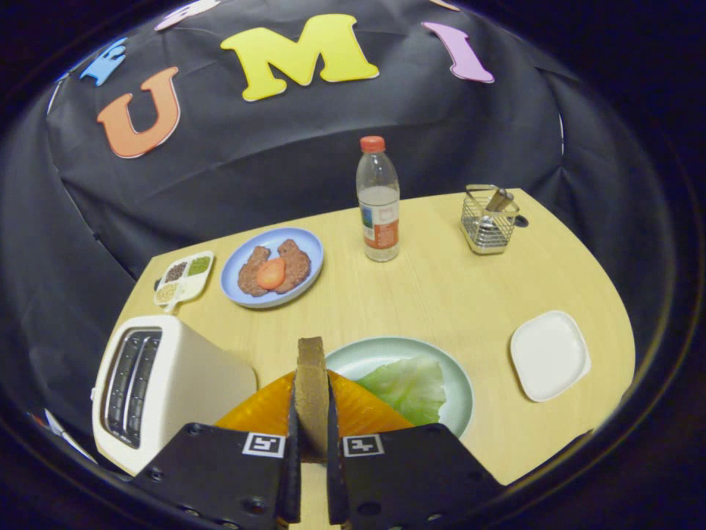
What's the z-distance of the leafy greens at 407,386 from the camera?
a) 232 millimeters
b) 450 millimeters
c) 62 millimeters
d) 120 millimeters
a
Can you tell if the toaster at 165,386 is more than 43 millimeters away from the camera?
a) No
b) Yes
b
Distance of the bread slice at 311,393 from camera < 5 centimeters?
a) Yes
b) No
b
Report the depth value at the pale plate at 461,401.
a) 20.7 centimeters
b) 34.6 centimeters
a
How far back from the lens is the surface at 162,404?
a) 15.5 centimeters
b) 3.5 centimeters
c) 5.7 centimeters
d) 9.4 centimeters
d
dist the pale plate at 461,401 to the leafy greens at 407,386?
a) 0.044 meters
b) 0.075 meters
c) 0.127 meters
b
